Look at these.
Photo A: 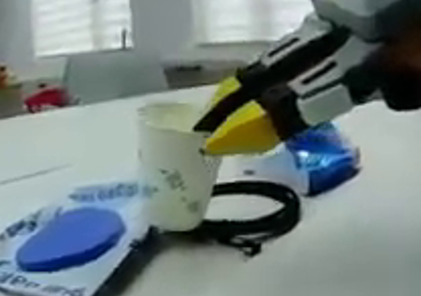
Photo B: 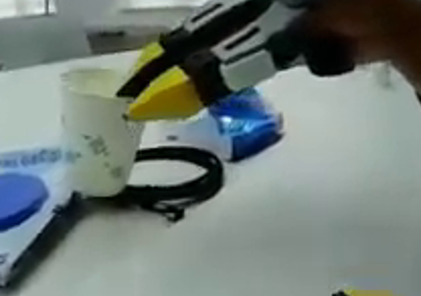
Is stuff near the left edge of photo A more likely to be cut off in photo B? Yes.
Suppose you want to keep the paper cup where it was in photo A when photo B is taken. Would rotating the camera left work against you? No.
